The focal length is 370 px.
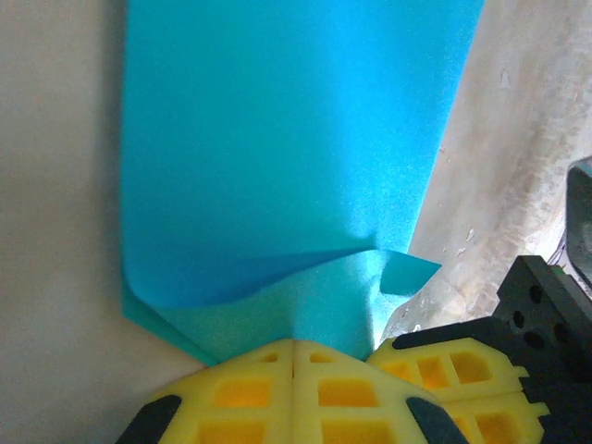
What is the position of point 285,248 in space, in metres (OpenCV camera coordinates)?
(-0.001, 0.005, 0.078)

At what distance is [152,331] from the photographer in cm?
6.2

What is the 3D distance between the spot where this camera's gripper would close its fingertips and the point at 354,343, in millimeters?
34

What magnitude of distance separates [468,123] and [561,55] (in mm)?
104

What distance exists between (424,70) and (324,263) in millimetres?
55

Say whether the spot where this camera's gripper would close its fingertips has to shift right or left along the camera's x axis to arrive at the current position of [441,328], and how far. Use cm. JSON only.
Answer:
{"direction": "right", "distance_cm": 5.3}

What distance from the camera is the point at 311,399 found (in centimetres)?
6.3

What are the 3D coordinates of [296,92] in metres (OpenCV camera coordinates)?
(0.001, -0.024, 0.065)

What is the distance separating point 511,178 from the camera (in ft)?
0.65

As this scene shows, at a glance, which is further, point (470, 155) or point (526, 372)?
point (470, 155)

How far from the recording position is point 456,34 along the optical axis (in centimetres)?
9.8

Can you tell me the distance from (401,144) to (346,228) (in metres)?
0.03

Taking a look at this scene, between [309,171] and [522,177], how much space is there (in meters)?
0.20

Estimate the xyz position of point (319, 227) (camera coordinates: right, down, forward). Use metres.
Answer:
(0.007, 0.000, 0.084)

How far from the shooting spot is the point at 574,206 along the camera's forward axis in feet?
0.31

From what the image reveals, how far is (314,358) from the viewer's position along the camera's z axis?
81mm

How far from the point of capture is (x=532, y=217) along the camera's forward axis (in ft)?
0.94

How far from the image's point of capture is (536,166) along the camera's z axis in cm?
23.3

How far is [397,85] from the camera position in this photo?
3.38 inches

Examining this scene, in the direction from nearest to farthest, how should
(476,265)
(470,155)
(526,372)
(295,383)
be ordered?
1. (295,383)
2. (526,372)
3. (470,155)
4. (476,265)

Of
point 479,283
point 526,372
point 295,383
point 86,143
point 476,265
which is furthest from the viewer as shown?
point 479,283

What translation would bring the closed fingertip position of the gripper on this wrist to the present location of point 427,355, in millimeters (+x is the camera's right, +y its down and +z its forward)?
(46, 10, 28)

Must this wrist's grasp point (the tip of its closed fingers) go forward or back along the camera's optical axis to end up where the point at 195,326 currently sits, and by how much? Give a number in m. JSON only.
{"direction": "back", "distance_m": 0.026}

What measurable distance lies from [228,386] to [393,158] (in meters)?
0.07

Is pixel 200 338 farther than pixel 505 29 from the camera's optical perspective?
No

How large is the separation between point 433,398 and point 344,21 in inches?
2.77

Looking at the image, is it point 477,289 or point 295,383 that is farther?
point 477,289
